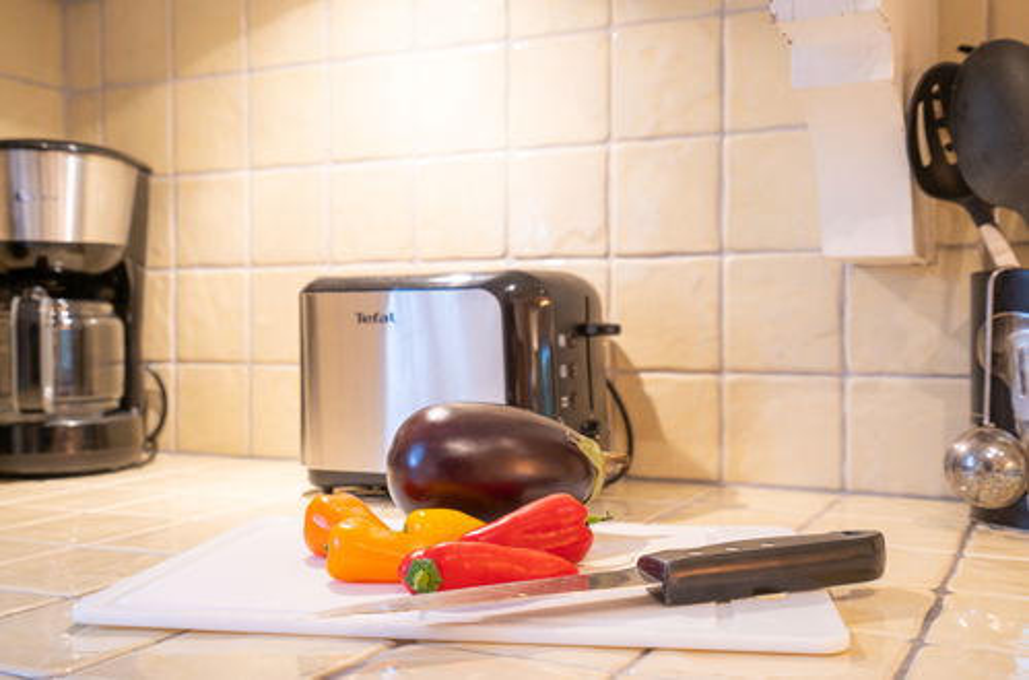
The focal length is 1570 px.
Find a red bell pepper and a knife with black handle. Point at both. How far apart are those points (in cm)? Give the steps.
Red bell pepper: pixel (477, 565), depth ≈ 74.1 cm
Knife with black handle: pixel (687, 573), depth ≈ 72.3 cm
Difference in the image plane ≈ 9.7 cm
Depth difference = 74.1 - 72.3 = 1.8 cm
Total distance = √(difference in the image plane² + depth difference²) = √(9.7² + 1.8²) = 9.9 cm
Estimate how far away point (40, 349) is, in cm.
117.1
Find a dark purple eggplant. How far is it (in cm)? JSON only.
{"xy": [489, 460], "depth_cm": 86.7}
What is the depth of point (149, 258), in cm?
140.3
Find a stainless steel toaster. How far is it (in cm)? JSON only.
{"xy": [442, 357], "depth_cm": 105.0}
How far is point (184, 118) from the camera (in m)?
1.385
